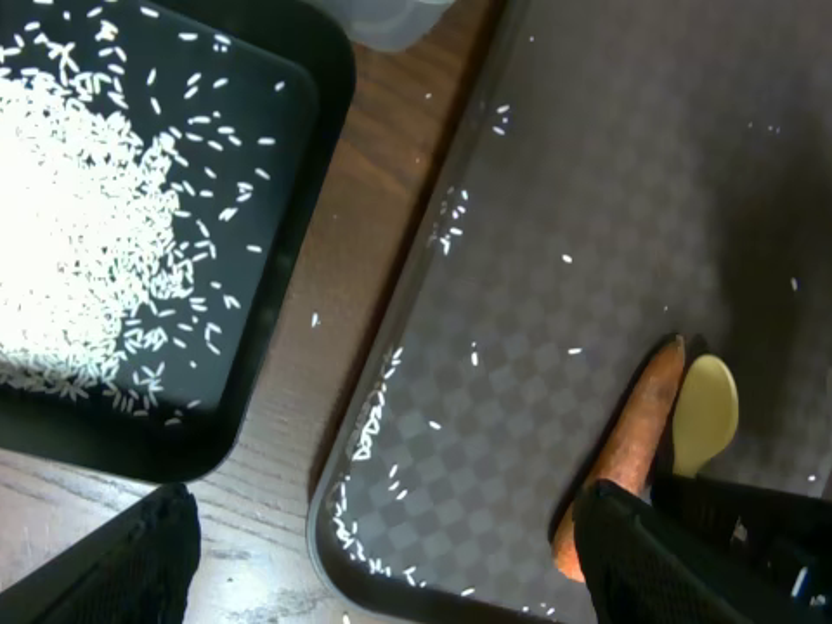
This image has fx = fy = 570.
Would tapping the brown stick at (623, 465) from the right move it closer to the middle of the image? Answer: yes
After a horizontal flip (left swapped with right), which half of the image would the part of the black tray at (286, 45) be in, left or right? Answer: right
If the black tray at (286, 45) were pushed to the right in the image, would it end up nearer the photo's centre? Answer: yes
